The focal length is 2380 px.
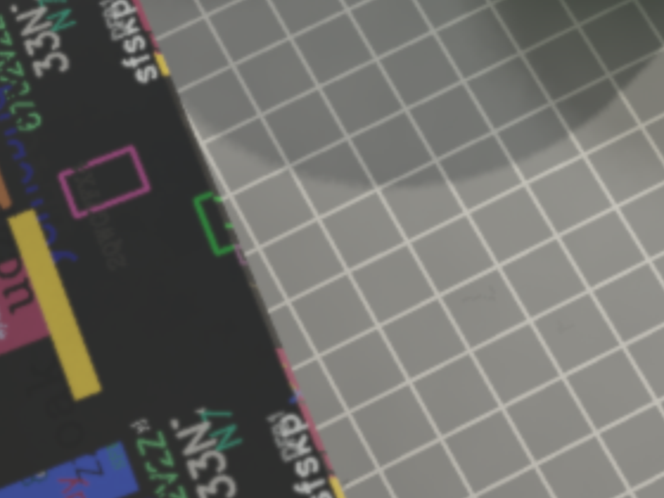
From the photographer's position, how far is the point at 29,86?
11.26 inches

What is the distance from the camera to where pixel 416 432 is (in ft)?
1.564

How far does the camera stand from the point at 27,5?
0.953ft

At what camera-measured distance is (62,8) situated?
11.42 inches

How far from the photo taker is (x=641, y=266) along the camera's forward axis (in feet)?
1.597
